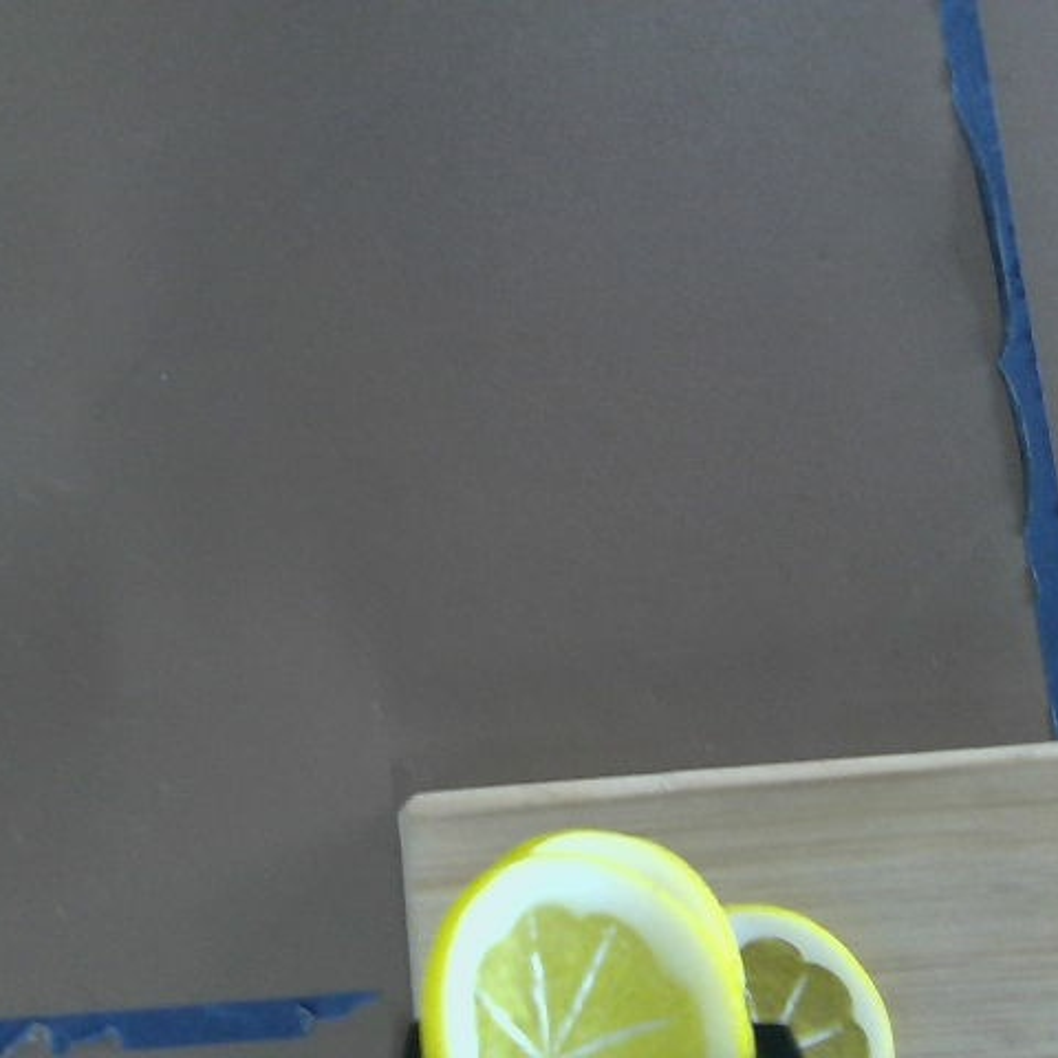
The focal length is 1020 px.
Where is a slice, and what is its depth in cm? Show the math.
Position in the image: (567, 957)
Endpoints: (433, 954), (721, 954)
Span in the image = 721 − 433 = 288 px
Physical span ≈ 3.7 cm
Depth = focal length × physical span / span in the image = 1020 × 3.7 / 288 = 13.1 cm
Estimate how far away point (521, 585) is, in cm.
26.6
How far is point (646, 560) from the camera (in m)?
0.26
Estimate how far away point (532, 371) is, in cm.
27.1
